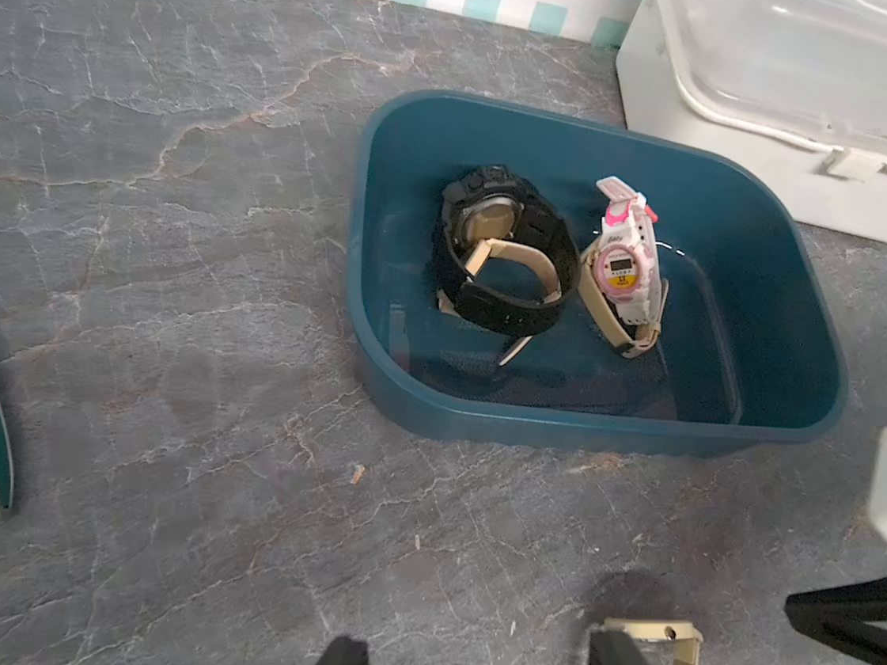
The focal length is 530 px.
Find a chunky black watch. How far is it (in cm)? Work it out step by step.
Location: (493, 205)
Edge pixels: (459, 180), (545, 329)
Size in the image = sqrt((545 - 459)^2 + (329 - 180)^2) = 172 px
Real size ≈ 8.3 cm
Distance from the camera = focal length * real size / size in the image = 530 * 8.3 / 172 = 25.6 cm
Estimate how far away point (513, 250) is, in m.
0.292
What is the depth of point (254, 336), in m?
0.257
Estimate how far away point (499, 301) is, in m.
0.251
